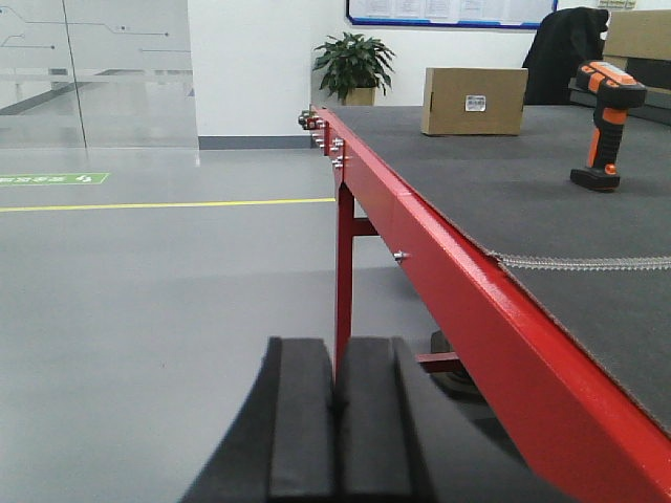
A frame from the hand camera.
Prompt: what is distance of pixel <184, 319> to the camera
Use meters. Roughly is fine. Digits only.
Response: 1.9

Prompt: Does pixel <507, 143> appear closer to the camera than pixel <137, 221> in this picture? (yes/no)
Response: yes

Prompt: how far away is pixel <646, 406> from the camera in this shot
Use meters. Roughly is fine. Digits only.
Response: 0.3

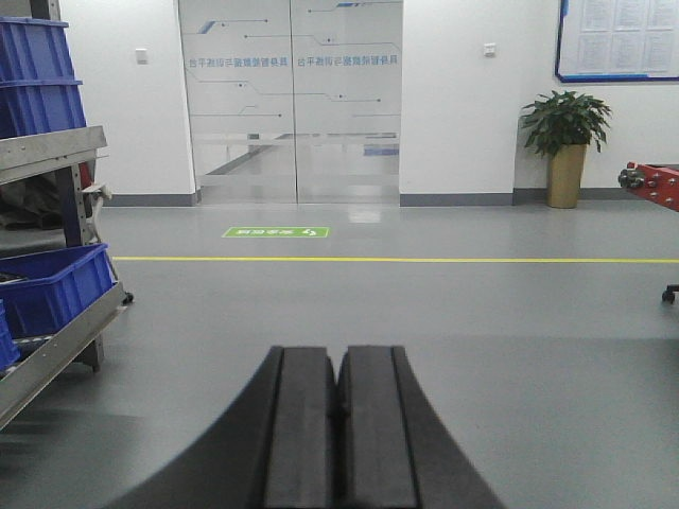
Prompt: what is distance of pixel <403, 339> to the camera
Use meters. Roughly is fine. Digits only.
Response: 2.1

Prompt: Does pixel <139, 308> appear closer to the camera than pixel <156, 72> in this picture? (yes/no)
Response: yes

Prompt: how far away is pixel <647, 55> from the camera in this shot
Use meters. Roughly is fine. Digits only.
Response: 4.2

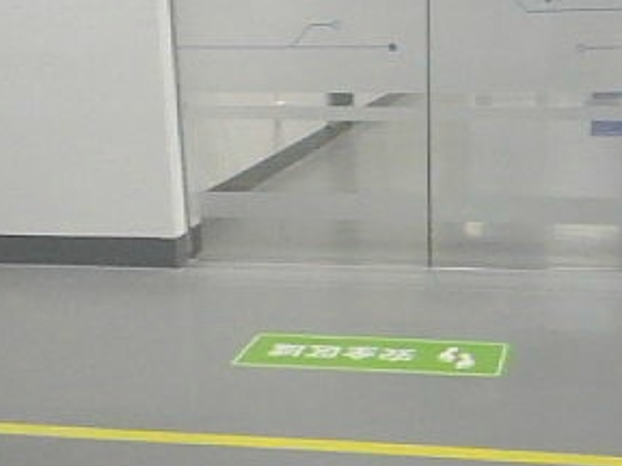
Prompt: what is distance of pixel <417, 326> to the camera
Use meters. Roughly is fine. Digits only.
Response: 3.1

Prompt: Does pixel <134, 441> appear closer to the camera than pixel <191, 266> in this picture? (yes/no)
Response: yes

Prompt: how far away is pixel <610, 98> from the camera in this shot
Use meters. Roughly is fine. Digits only.
Response: 3.4

